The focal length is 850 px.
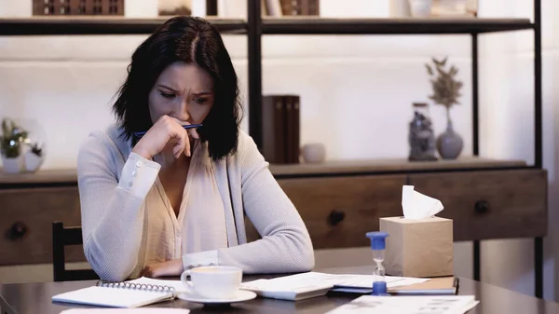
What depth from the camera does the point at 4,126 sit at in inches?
113

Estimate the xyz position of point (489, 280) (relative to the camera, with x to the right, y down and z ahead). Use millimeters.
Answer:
(930, 549, 3771)

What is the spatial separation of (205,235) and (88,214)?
1.00ft

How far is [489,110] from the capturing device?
147 inches

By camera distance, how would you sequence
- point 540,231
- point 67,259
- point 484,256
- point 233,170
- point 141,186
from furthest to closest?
point 484,256
point 540,231
point 67,259
point 233,170
point 141,186

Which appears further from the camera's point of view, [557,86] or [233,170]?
[557,86]

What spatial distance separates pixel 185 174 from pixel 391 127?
66.8 inches

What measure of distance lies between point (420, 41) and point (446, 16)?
1.46 feet

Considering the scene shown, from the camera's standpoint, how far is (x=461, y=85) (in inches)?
134

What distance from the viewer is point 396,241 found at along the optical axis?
1568 millimetres

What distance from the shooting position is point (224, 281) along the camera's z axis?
1324mm

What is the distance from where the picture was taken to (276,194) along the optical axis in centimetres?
199

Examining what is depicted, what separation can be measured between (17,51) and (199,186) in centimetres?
149

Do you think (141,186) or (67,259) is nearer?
(141,186)

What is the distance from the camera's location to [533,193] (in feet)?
10.5

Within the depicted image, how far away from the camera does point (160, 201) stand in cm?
197

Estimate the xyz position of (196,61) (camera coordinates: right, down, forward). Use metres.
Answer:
(-0.19, -0.22, 1.98)

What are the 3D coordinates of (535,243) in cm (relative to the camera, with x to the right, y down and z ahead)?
(99, 34, 330)

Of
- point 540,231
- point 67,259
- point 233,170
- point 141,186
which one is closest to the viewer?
point 141,186

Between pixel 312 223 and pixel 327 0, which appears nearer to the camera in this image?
pixel 312 223

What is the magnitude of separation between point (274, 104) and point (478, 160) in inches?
32.6

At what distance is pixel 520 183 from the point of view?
10.5 feet

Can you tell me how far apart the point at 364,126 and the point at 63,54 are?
4.13 feet
